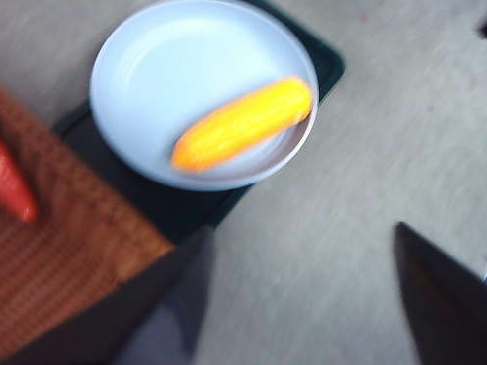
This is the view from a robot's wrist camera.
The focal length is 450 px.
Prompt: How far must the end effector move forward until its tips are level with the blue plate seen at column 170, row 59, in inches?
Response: Something like 13.5 in.

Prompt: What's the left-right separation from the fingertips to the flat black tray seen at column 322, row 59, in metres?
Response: 0.018 m to the right, roughly.

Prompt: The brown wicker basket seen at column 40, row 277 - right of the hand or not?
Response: nope

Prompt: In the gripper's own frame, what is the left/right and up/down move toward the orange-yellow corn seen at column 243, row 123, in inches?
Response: Move 2.2 in to the left and 2.6 in down.

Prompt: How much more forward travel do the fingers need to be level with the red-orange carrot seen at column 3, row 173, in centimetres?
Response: The red-orange carrot seen at column 3, row 173 is 19.7 cm ahead.

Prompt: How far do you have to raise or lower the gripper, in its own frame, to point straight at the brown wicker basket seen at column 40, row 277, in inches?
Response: Shift 6.0 in down.

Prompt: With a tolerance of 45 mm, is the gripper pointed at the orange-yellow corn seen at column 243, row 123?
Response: nope

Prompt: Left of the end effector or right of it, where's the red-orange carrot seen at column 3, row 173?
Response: The answer is left.

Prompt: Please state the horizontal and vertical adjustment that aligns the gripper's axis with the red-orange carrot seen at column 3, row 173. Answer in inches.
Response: The alignment correction needed for the red-orange carrot seen at column 3, row 173 in the gripper frame is 8.9 in to the left and 3.0 in down.

